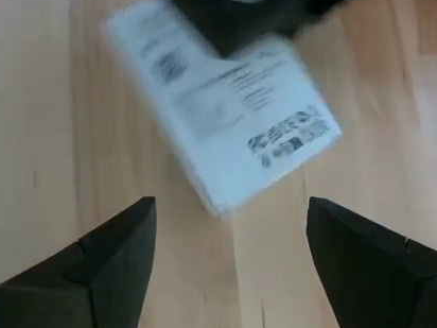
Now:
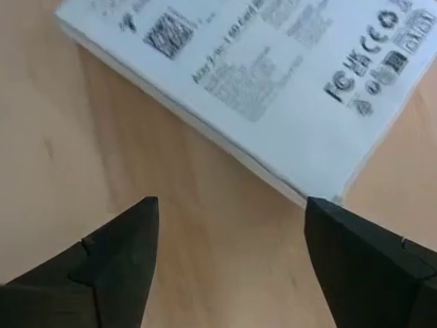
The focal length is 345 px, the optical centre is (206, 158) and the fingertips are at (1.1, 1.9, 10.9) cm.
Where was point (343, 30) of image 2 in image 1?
[274, 110]
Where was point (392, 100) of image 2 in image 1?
[285, 165]
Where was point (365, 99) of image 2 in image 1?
[268, 157]
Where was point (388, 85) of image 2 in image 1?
[286, 155]
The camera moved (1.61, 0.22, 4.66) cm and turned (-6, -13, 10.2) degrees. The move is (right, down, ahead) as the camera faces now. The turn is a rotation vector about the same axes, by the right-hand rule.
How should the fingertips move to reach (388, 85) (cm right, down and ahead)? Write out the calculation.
Same point in image 1: (286, 155)
Lens distortion: small
Without the rotation = (286, 155) rotated by (6, 13, -10.2) degrees = (370, 94)
Shift in x = 370 − 388 = -18 px
Pixels from centre = 370 − 206 = 164 px
Depth = (focal length × move right − pixels from centre × move ahead) / shift = (345 × 1.61 − 164 × 4.66) / (-18) = (555.45 − 764.24) / (-18) = -208.79 / (-18) = 11.6 cm
Right of the camera = (x − centre x) × depth / focal length = (388 − 206) × 11.6 / 345 = 6.1 cm
Down from the camera = (y − centre y) × depth / focal length = (85 − 158) × 11.6 / 345 = -2.5 cm
Offset = (right, down, depth) − fingertips = (6.1, -2.5, 11.6) − (1.1, 1.9, 10.9) = (5.0, -4.4, 0.7) cm
Between the fingers? no
